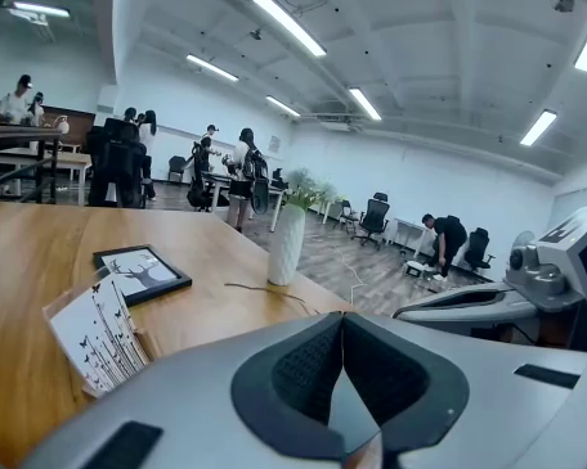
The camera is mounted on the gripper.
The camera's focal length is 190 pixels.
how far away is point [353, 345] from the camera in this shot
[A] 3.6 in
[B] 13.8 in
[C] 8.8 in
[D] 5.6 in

A

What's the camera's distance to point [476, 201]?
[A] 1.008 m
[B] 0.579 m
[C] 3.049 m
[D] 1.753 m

C

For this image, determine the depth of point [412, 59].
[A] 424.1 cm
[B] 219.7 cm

B

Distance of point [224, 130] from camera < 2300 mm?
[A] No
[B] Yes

A

